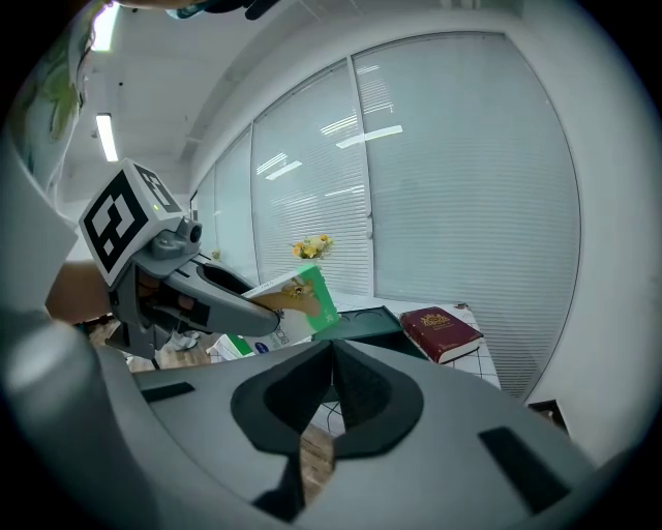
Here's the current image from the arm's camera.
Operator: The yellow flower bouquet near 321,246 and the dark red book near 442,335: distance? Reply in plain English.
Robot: They're about 568 mm apart.
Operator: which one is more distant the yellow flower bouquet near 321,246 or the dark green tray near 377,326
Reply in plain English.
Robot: The yellow flower bouquet, by depth.
